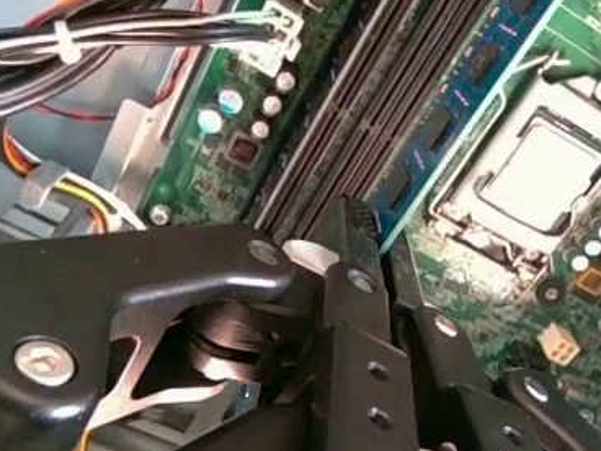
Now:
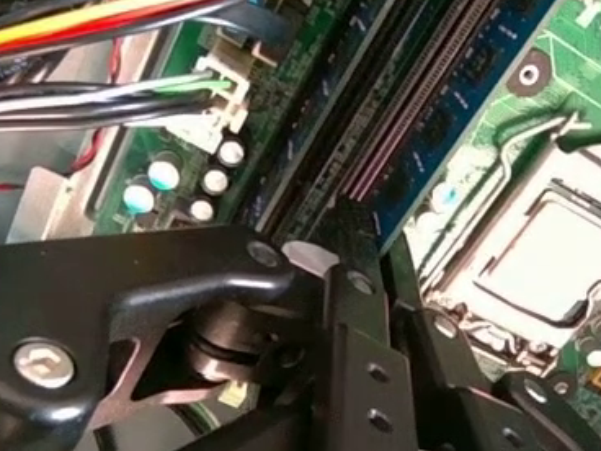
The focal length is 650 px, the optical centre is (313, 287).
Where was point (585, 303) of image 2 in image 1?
[569, 214]
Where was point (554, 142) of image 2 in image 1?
[540, 76]
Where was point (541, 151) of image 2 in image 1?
[529, 83]
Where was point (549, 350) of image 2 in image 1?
[541, 257]
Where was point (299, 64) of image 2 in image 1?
[338, 13]
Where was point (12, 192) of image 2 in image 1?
[103, 122]
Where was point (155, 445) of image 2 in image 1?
hidden
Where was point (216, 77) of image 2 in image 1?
[278, 15]
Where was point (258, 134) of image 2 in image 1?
[305, 71]
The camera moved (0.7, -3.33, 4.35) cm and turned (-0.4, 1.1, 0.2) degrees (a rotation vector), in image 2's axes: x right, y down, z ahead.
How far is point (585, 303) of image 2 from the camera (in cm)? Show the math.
In image 1: (569, 214)
Lens distortion: small
Corrected for the turn = (569, 214) rotated by (0.4, -1.1, -0.2) degrees = (555, 209)
Disparity in y = 209 - 303 = -94 px
Pixels from centre = 209 - 287 = -78 px
Depth = (focal length × move down - pixels from centre × move ahead) / disparity = (650 × (-3.33) - (-78) × 4.35) / (-94) = (-2164.5 - (-339.3)) / (-94) = -1825.2 / (-94) = 19.4 cm
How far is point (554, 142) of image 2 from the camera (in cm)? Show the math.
In image 1: (540, 76)
Lens distortion: small
Corrected for the turn = (540, 76) rotated by (0.4, -1.1, -0.2) degrees = (526, 72)
Disparity in y = 72 - 142 = -70 px
Pixels from centre = 72 - 287 = -215 px
Depth = (focal length × move down - pixels from centre × move ahead) / disparity = (650 × (-3.33) - (-215) × 4.35) / (-70) = (-2164.5 - (-935.25)) / (-70) = -1229.25 / (-70) = 17.6 cm
